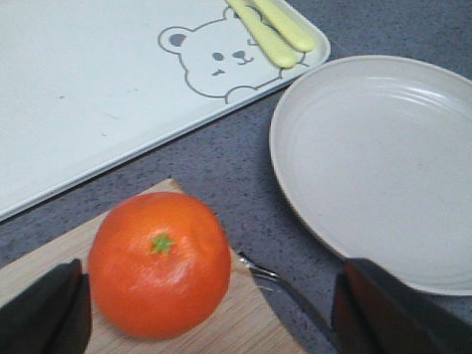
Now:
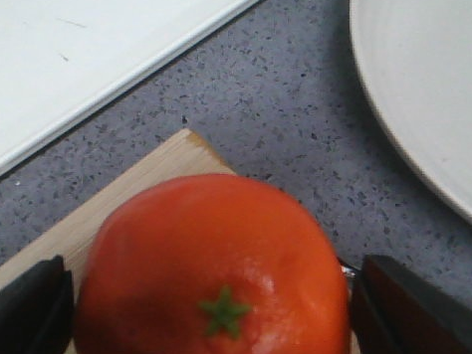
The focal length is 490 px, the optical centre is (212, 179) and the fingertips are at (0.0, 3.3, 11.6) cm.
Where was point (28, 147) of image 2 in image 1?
[76, 179]
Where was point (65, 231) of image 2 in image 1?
[87, 228]
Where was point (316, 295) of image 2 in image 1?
[208, 244]
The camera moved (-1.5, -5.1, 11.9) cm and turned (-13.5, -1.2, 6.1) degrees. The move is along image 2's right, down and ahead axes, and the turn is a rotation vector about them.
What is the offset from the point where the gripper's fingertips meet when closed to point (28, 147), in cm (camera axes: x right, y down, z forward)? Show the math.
Match in image 1: (76, 179)
Lens distortion: small
With the camera's turn undone = (76, 179) rotated by (13.5, 1.2, -6.1) degrees = (78, 76)
Parallax in y = 76 - 147 = -71 px
Pixels from centre = 76 - 179 = -103 px
Depth = (focal length * move down - pixels from centre * move ahead) / parallax = (490 * (-5.1) - (-103) * 11.9) / (-71) = (-2499 - (-1225.7)) / (-71) = -1273.3 / (-71) = 17.9 cm
Right of the camera = (x - centre x) * depth / focal length = (28 - 212) * 17.9 / 490 = -6.7 cm
Down from the camera = (y - centre y) * depth / focal length = (147 - 179) * 17.9 / 490 = -1.2 cm
Offset = (right, down, depth) - fingertips = (-6.7, -1.2, 17.9) - (0.0, 3.3, 11.6) = (-6.7, -4.5, 6.3) cm
Would closing now pinch that exact spot? no
